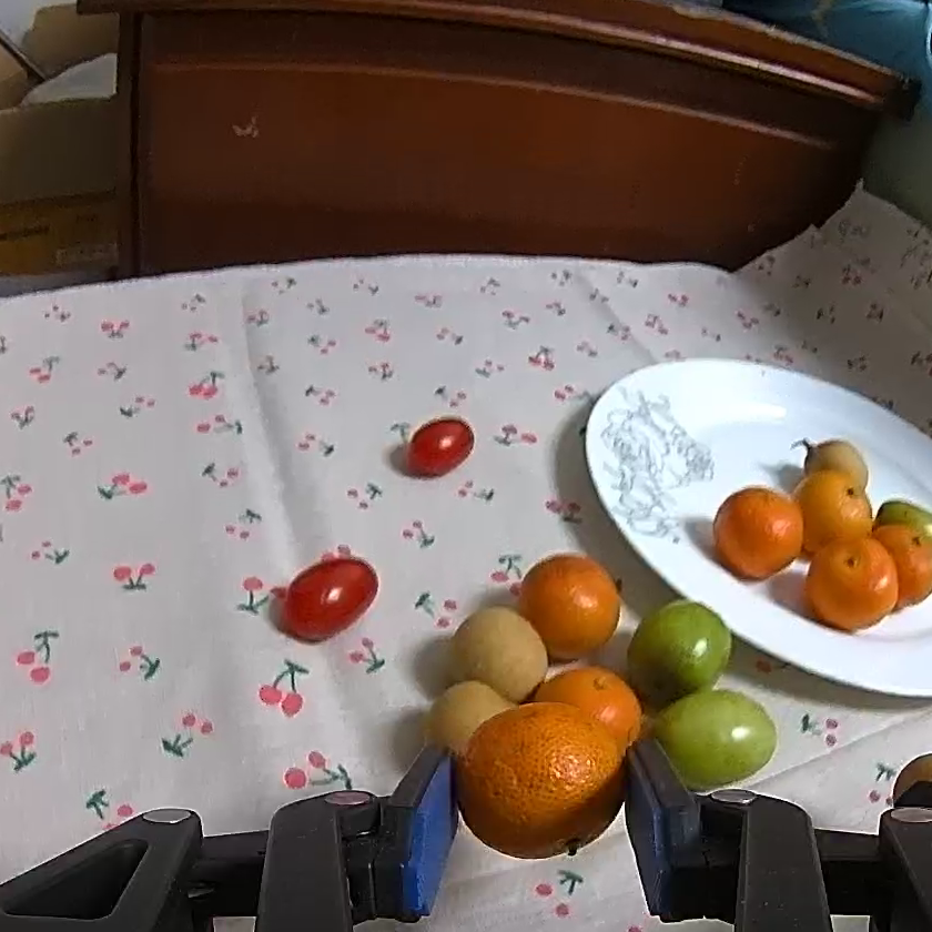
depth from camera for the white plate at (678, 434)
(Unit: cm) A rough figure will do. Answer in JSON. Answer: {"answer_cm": 35}
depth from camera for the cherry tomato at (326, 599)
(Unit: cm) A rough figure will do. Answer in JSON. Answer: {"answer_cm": 23}
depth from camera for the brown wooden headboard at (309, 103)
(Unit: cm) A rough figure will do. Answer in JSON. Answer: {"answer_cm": 38}
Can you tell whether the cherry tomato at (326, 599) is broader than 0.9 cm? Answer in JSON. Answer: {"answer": true}
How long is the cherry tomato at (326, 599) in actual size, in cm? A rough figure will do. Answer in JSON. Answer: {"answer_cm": 3}
